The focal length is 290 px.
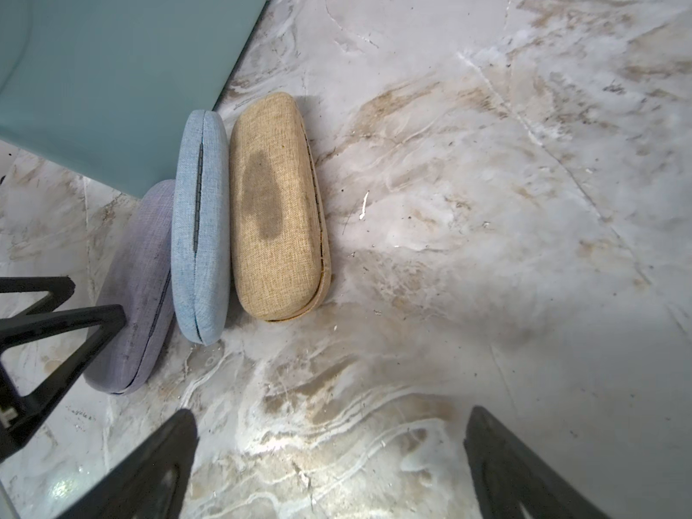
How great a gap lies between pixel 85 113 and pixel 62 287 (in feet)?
0.42

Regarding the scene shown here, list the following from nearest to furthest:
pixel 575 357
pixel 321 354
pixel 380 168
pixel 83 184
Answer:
pixel 575 357 → pixel 321 354 → pixel 380 168 → pixel 83 184

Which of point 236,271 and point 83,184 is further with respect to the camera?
point 83,184

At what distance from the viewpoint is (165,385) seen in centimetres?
21.2

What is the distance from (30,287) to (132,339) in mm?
91

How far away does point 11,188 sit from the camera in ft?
1.36

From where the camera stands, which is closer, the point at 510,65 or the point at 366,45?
the point at 510,65

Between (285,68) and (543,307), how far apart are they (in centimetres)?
26.4

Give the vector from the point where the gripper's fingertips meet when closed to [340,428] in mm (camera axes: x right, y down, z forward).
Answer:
(1, 37, 67)

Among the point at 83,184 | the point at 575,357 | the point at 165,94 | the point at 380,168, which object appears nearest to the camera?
the point at 575,357

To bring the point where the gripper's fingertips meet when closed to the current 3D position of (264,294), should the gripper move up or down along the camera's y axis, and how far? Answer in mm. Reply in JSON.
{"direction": "up", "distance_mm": 31}

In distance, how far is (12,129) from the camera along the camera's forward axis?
0.550ft

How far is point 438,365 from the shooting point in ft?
0.51

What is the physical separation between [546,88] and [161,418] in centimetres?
32.1

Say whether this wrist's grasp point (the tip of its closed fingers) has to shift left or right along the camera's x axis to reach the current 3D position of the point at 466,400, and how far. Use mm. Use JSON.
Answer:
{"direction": "right", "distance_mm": 63}

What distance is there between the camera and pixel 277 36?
28.0 centimetres

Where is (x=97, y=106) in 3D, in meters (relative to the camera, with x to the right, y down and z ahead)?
(-0.176, -0.101, 0.195)

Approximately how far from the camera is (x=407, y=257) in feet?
0.58

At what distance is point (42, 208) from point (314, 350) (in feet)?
1.43

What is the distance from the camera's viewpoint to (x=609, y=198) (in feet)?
0.49

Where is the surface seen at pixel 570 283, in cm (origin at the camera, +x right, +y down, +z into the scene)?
(10.7, 1.1, 14.5)

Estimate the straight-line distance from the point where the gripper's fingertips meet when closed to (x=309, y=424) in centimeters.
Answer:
8.4

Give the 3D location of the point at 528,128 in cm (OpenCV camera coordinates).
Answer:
(10.4, -7.0, 17.2)

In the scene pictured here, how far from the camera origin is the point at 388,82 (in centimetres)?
21.6

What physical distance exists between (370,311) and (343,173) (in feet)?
0.31

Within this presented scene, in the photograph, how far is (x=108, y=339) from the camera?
18.5 centimetres
